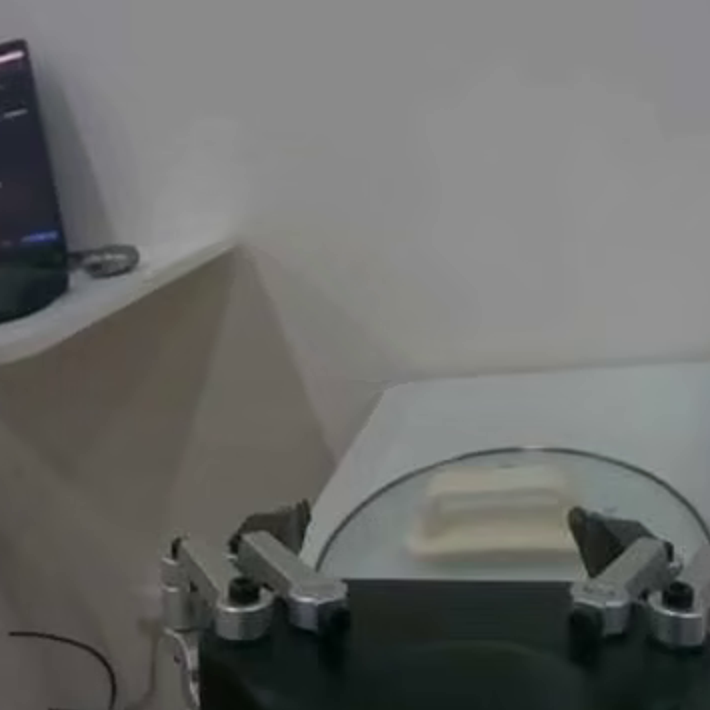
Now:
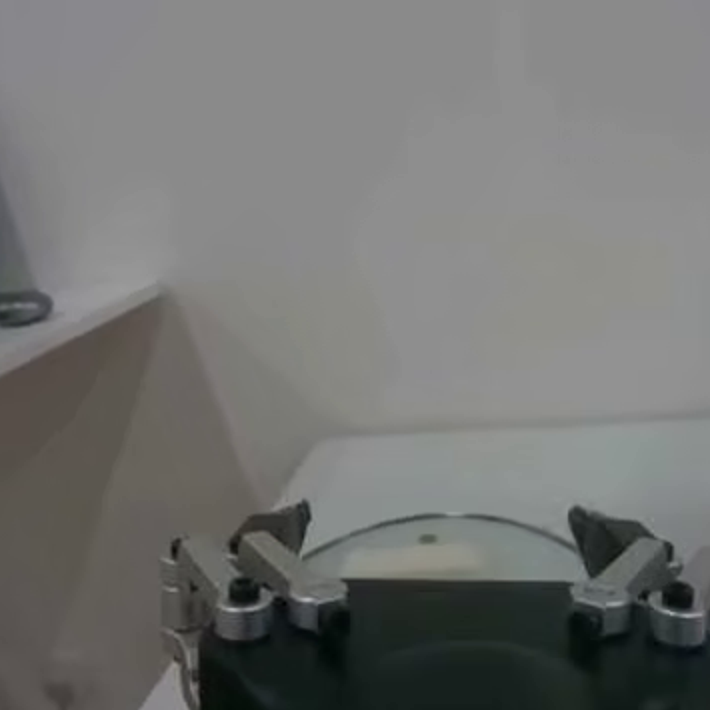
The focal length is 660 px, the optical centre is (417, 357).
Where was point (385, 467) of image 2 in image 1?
[457, 406]
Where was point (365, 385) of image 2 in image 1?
[434, 329]
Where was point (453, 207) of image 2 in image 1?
[521, 147]
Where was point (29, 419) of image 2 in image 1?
[116, 370]
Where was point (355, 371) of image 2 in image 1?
[425, 315]
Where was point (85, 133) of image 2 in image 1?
[160, 90]
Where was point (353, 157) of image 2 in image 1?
[420, 101]
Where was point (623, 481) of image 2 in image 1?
[697, 414]
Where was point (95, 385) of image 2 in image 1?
[176, 336]
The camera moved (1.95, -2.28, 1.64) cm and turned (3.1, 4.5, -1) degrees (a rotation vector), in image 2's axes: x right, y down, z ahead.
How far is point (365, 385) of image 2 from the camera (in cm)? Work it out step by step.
Match in image 1: (434, 329)
Lens distortion: small
With the camera's turn undone = (434, 329) rotated by (-3.1, -4.5, 1) degrees = (382, 365)
Shift in y = 365 − 385 = -20 px
Pixels from centre = 365 − 357 = 8 px
Depth = (focal length × move down − pixels from centre × move ahead) ÷ shift = (660 × (-2.28) − 8 × 1.64) ÷ (-20) = (-1504.8 − 13.12) ÷ (-20) = -1517.92 ÷ (-20) = 75.9 cm
